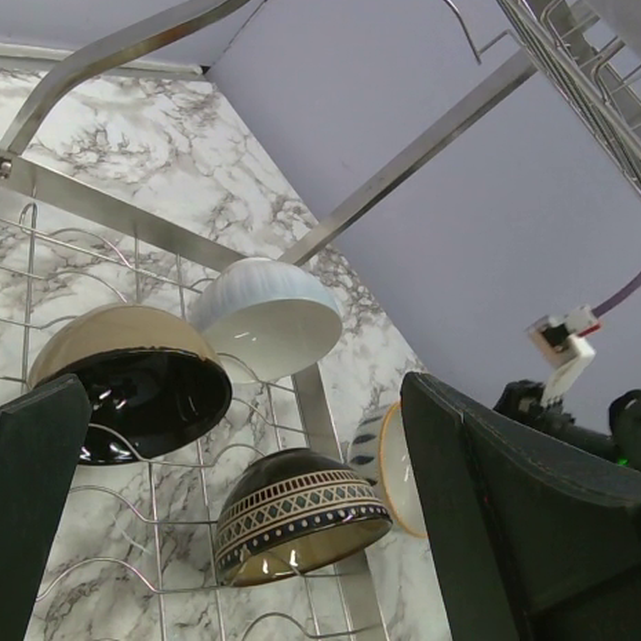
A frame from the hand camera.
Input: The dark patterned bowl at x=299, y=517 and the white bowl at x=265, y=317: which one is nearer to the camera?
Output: the dark patterned bowl
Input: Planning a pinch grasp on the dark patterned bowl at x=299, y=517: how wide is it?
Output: 9.8 centimeters
